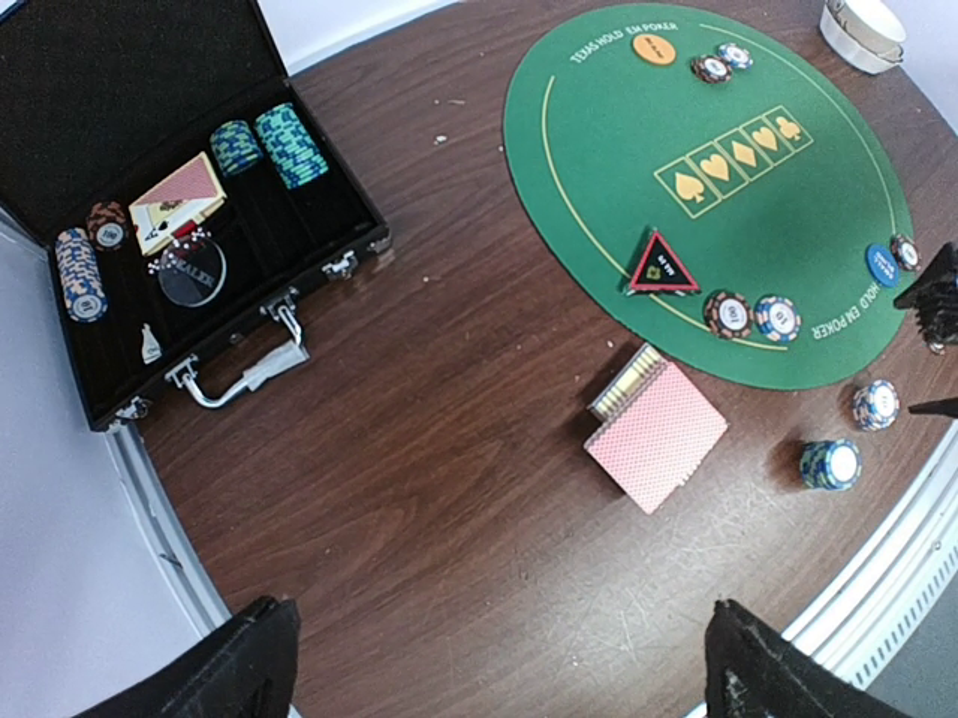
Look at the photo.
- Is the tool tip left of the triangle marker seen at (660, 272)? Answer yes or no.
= yes
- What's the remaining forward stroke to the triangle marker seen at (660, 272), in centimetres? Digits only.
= 32.5
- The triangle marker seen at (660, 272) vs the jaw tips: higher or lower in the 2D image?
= higher
